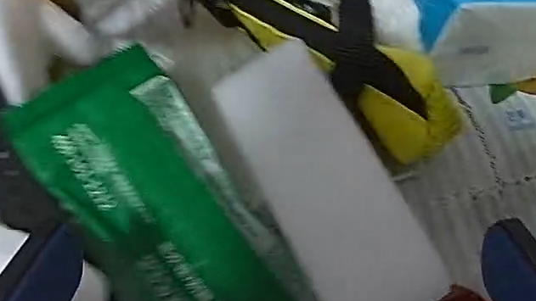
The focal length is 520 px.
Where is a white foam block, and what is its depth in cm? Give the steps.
Location: (360, 246)
Endpoints: (277, 220), (379, 159)
Size in pixels = √((379 - 277)² + (220 - 159)²) = 119 px
True size ≈ 3.0 cm
Depth = focal length · true size / size in pixels = 520 · 3.0 / 119 = 13.1 cm
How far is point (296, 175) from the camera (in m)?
0.13
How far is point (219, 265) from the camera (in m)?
0.15
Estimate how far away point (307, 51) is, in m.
0.14
